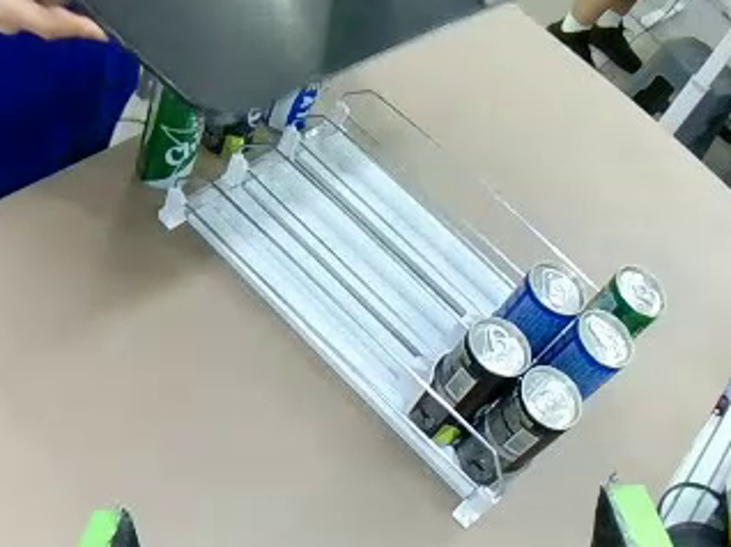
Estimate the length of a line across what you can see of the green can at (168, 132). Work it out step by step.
Physical size ≈ 4.8 cm
Edges: (145, 130), (200, 135)
Apparent size = √((200 − 145)² + (135 − 130)²) = 55 px
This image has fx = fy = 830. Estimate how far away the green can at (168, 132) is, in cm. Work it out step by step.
Distance from the camera = focal length × physical size ÷ apparent size = 830 × 4.8 ÷ 55 = 72.4 cm
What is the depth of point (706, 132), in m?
2.36
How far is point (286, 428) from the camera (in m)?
0.66
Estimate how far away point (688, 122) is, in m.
2.31
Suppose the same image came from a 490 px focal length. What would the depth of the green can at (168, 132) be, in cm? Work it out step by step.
Distance from the camera = focal length × physical size ÷ apparent size = 490 × 4.8 ÷ 55 = 42.8 cm
